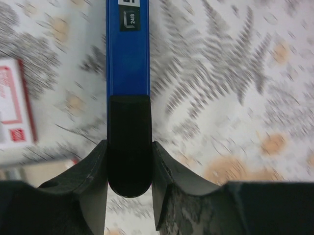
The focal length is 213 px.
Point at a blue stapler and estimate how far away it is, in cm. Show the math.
Pixel: (127, 58)
Endpoints: (107, 98), (150, 98)
Size in pixels = 150 - 107 = 43 px
Physical size ≈ 2.6 cm
Distance = focal length × physical size / size in pixels = 213 × 2.6 / 43 = 12.9 cm
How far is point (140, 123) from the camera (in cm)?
12.7
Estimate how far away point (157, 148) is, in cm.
12.5
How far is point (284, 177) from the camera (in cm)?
20.1
